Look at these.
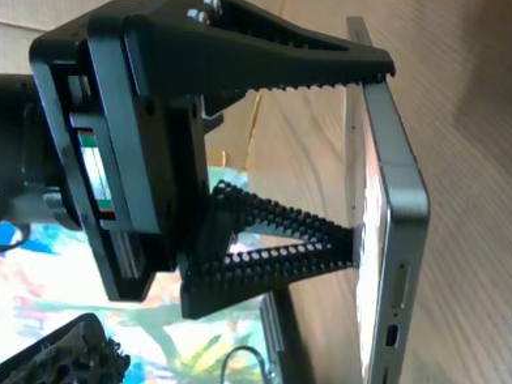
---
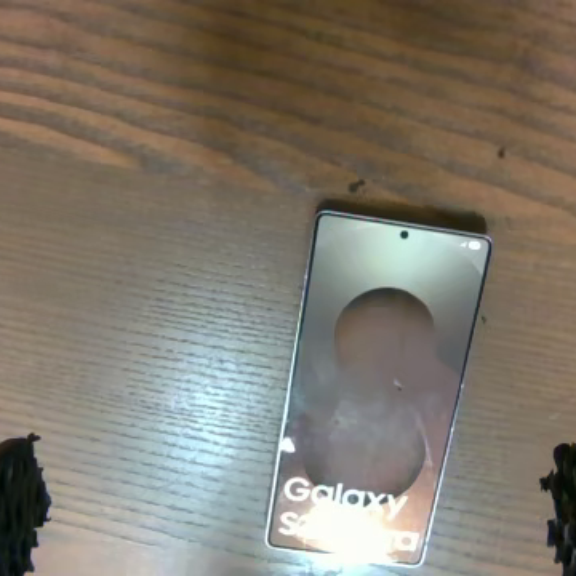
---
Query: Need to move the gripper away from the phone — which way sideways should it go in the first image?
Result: left
